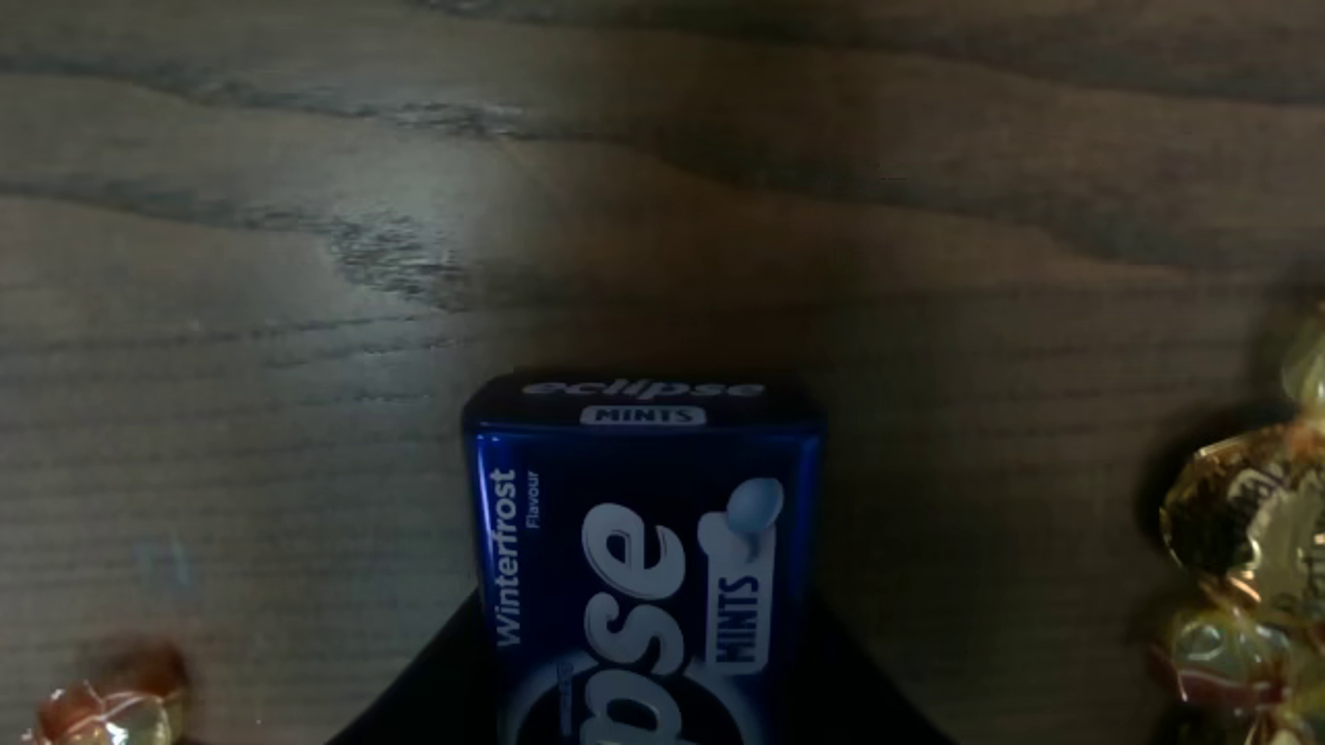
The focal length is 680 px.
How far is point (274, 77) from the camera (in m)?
0.077
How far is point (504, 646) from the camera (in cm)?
6.9
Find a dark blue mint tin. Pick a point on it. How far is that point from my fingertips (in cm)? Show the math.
Where the fingertips would meet: pixel (660, 587), depth ≈ 9.9 cm
Dark blue mint tin: pixel (644, 547), depth ≈ 6.6 cm
Ahead = object depth - fingertip depth = 6.6 - 9.9 = -3.3 cm
Right of the fingertips ≈ -0.2 cm
Down from the fingertips ≈ -1.4 cm
Distance = sqrt(ahead^2 + right^2 + down^2) = sqrt((-3.3)^2 + (-0.2)^2 + (-1.4)^2) = 3.6 cm
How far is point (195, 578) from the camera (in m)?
0.093
